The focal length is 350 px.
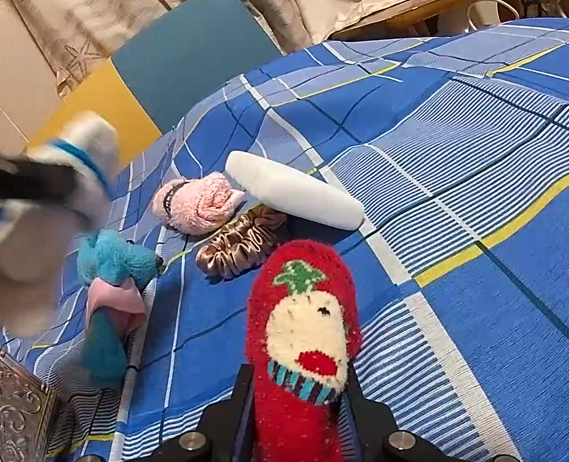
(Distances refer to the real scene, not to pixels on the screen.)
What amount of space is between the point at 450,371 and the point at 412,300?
0.124ft

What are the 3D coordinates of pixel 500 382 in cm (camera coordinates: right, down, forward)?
(6.7, 4.4, 8.5)

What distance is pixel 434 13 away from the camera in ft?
2.110

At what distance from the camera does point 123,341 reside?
23.1 cm

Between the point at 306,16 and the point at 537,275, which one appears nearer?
the point at 537,275

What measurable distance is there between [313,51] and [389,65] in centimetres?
26.8

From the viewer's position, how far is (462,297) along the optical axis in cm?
11.8

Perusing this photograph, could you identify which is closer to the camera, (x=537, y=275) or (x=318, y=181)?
(x=537, y=275)

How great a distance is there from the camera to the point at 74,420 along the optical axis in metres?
0.197

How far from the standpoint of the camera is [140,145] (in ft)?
2.849

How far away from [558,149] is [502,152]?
34mm

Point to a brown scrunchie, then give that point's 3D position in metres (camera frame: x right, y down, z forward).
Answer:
(238,242), at (-0.029, 0.007, 0.219)

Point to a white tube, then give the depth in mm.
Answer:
(295, 191), 174 mm

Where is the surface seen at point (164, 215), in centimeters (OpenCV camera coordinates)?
(-12.2, -1.8, 34.4)

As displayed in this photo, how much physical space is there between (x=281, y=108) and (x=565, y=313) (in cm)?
34.8

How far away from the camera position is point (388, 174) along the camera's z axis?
21.4 centimetres

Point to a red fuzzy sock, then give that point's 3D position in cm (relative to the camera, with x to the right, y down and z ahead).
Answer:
(301, 339), at (0.5, 3.0, 9.4)

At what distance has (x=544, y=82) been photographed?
0.652 feet

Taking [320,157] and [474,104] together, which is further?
[320,157]

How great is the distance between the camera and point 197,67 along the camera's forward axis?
842 mm
